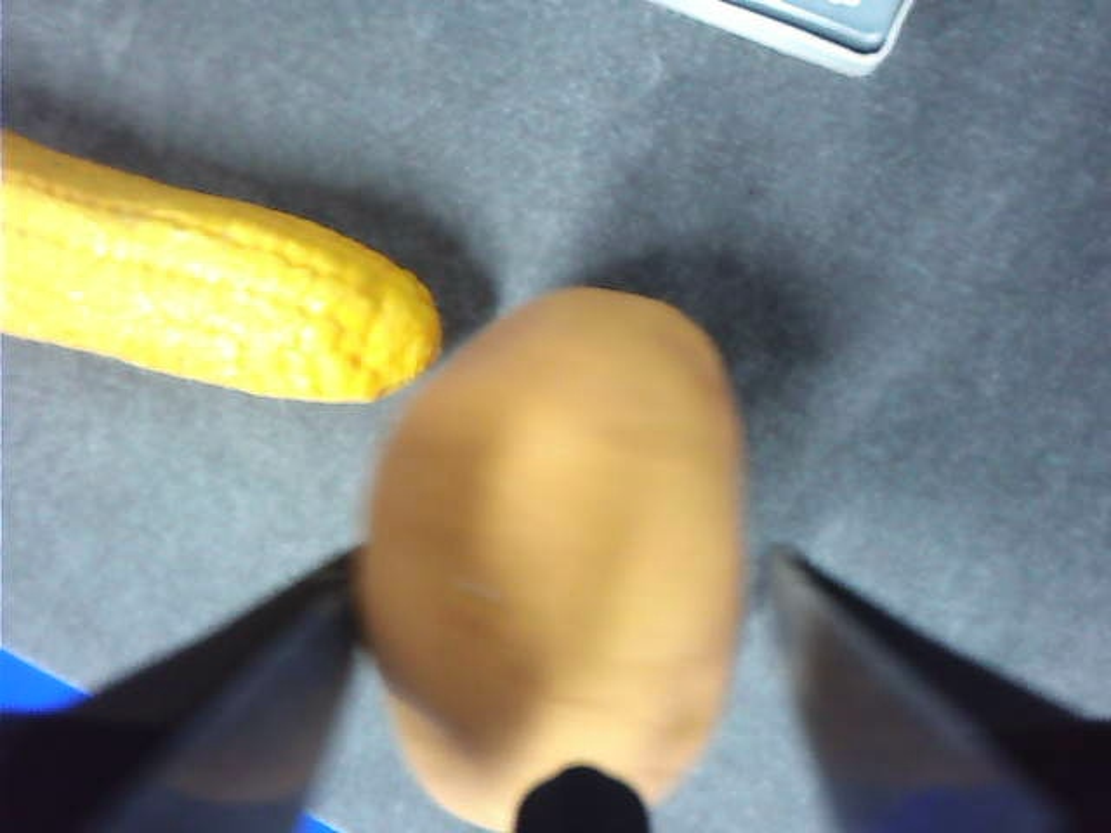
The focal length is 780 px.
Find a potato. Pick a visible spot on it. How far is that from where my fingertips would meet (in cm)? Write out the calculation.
Where the fingertips would meet: at (569, 564), depth ~ 13.4 cm
Potato: at (556, 519), depth ~ 10.0 cm
Forward = object depth - fingertip depth = 10.0 - 13.4 = -3.4 cm
Right of the fingertips ~ -0.2 cm
Down from the fingertips ~ -1.2 cm
Straight-line distance = sqrt(forward**2 + right**2 + down**2) = sqrt((-3.4)**2 + (-0.2)**2 + (-1.2)**2) = 3.6 cm
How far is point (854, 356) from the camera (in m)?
0.150
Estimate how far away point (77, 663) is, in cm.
19.9
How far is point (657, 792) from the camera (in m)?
0.111
